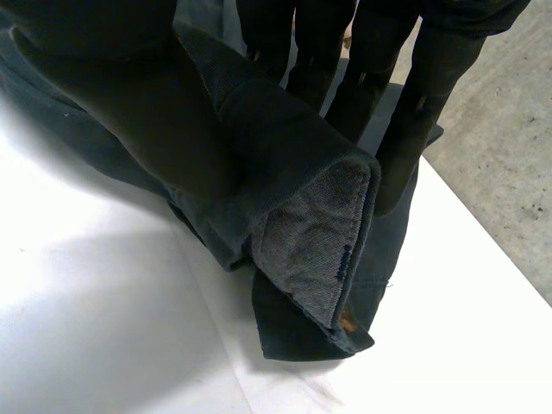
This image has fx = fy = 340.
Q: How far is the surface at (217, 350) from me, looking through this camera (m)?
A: Close to 0.148m.
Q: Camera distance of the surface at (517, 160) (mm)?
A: Maybe 520mm.
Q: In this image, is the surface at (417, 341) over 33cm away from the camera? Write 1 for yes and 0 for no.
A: 0
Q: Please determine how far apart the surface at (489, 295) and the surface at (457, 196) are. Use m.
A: About 0.254m, straight-line.
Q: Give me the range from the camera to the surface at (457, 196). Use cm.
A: Its depth is about 58.2cm.
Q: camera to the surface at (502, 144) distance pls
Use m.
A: Roughly 0.534m from the viewpoint.
